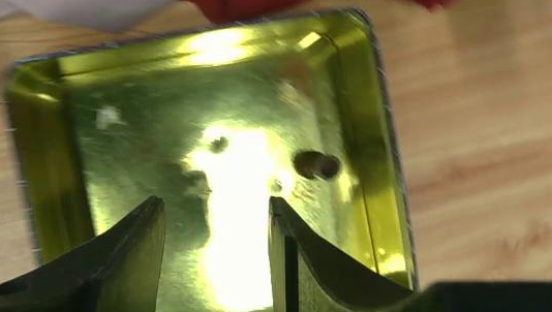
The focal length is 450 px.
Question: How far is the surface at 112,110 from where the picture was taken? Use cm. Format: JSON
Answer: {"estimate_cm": 23.1}

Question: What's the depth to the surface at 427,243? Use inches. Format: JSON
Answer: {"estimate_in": 11.1}

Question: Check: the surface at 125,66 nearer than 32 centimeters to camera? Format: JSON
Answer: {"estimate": true}

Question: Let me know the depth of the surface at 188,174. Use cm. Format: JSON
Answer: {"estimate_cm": 24.2}

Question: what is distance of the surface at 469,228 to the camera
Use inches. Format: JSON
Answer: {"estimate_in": 11.4}

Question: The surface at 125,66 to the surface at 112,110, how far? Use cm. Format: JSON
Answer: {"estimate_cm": 2.4}

